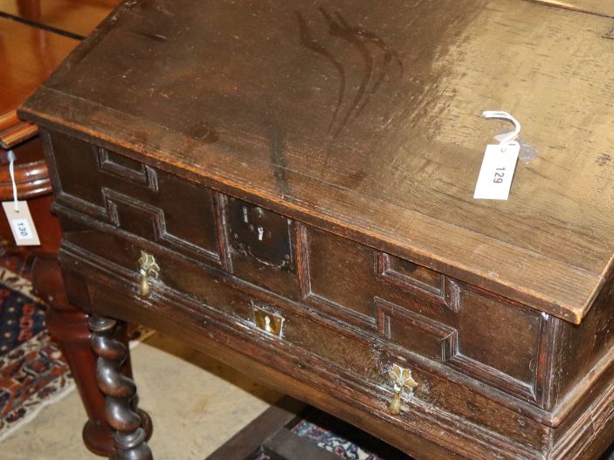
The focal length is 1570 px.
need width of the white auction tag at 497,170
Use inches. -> About 1.3in
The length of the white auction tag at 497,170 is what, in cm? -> About 6.6cm
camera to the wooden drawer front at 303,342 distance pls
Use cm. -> About 184.9cm
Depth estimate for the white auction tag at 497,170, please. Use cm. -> About 165.1cm
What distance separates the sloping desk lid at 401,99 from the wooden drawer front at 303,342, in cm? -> About 31.1cm
